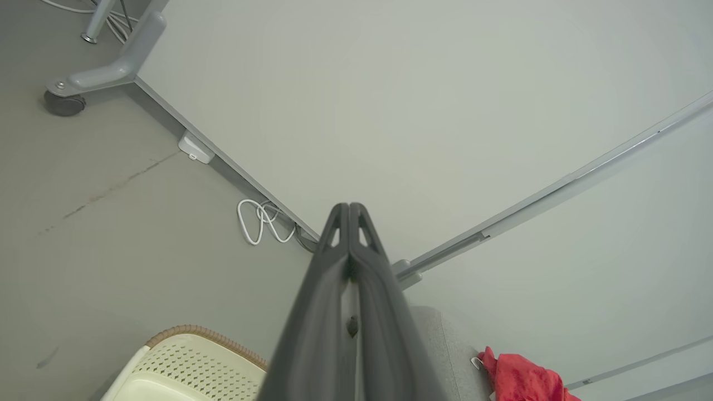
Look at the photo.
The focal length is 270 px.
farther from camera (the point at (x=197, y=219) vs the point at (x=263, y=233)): The point at (x=263, y=233).
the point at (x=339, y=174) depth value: 78.8 cm.
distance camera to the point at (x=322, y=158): 76.4 cm.
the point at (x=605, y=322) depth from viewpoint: 104.4 cm.
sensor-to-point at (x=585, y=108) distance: 65.9 cm.
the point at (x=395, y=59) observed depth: 62.9 cm.
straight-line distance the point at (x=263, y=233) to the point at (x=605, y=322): 135.4 cm.
